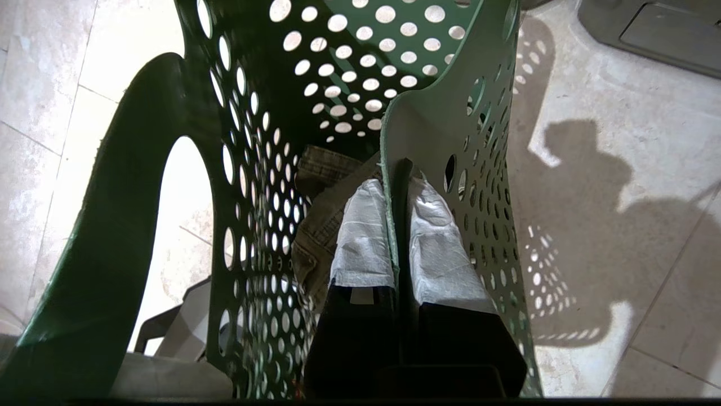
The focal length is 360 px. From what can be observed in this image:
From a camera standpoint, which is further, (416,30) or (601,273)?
(601,273)

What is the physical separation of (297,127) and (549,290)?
50.2 centimetres

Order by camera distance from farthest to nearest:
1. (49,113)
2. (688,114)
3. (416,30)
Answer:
(49,113) → (688,114) → (416,30)

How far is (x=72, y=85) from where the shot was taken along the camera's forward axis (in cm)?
92.6

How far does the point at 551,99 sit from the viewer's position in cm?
55.7

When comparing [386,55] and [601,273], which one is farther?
[601,273]

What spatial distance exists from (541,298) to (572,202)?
160 mm

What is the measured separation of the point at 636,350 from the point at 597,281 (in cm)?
11.3

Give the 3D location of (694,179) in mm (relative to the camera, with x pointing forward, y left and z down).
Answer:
(501, -464, -35)

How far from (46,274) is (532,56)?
124.1cm

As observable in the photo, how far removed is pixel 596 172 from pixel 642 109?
0.341ft

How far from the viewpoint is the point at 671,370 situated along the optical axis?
0.524 meters

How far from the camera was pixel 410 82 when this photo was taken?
0.259m

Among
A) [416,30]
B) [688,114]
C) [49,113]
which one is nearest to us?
[416,30]

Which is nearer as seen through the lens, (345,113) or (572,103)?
(345,113)

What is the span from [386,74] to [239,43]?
102 millimetres

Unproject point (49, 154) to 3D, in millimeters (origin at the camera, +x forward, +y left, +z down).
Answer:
(953, 830, -133)

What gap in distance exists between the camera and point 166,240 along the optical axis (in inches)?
33.96

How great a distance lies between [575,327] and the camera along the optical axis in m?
0.564

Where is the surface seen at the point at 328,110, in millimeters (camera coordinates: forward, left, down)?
(279, 26, -72)

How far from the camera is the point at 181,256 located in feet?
2.780

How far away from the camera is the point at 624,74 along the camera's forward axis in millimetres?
521

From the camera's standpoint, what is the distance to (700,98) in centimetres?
49.2
